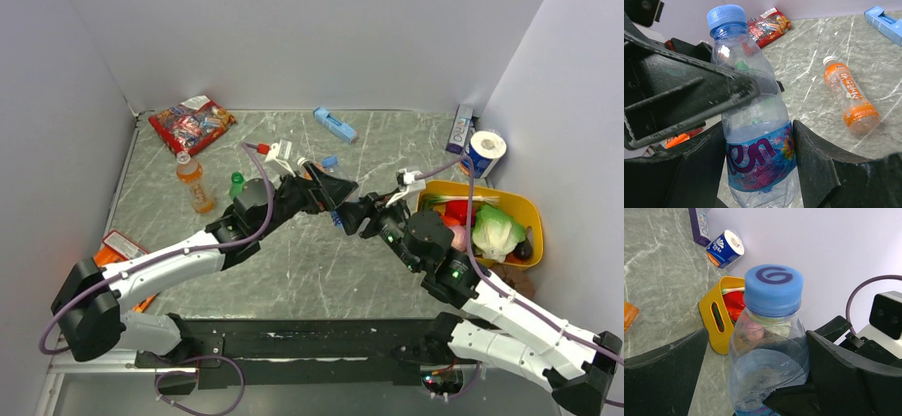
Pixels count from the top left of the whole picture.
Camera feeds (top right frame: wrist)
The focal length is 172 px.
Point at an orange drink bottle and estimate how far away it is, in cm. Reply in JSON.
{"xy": [850, 102], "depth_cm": 36.2}
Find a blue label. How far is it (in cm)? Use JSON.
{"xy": [762, 161], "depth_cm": 11.3}
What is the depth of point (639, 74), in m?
0.114
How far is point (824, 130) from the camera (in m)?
0.416
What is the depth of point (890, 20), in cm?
46.5
